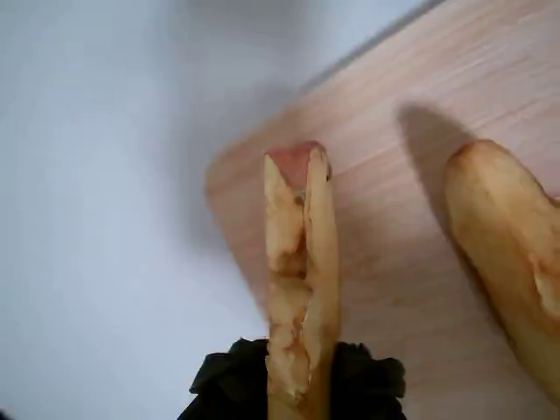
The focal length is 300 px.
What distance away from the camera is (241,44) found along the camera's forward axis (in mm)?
151

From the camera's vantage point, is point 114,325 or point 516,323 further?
point 114,325

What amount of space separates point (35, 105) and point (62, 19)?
63mm

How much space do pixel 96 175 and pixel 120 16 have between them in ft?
0.322

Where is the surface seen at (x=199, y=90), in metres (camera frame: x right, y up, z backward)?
(-0.030, 0.075, -0.164)

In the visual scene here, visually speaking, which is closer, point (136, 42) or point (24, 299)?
point (136, 42)

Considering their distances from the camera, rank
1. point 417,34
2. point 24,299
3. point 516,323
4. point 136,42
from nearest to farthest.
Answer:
point 516,323
point 417,34
point 136,42
point 24,299

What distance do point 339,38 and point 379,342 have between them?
0.131 metres

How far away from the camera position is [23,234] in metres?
0.247

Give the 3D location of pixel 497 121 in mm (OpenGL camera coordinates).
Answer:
(79, 35, -98)

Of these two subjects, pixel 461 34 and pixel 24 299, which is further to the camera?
pixel 24 299

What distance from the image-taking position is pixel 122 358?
21.2cm

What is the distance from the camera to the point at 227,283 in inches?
6.64

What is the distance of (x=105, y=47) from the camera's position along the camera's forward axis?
0.191m

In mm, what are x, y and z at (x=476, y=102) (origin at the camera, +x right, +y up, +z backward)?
(73, 42, -100)

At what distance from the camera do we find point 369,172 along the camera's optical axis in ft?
0.383

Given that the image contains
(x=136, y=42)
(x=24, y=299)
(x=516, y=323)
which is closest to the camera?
(x=516, y=323)

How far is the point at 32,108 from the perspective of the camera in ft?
0.746

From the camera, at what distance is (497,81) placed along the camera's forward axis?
0.097m

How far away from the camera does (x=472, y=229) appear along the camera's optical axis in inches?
3.35

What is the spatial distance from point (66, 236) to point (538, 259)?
0.256m

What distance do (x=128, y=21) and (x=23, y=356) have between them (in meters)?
0.284
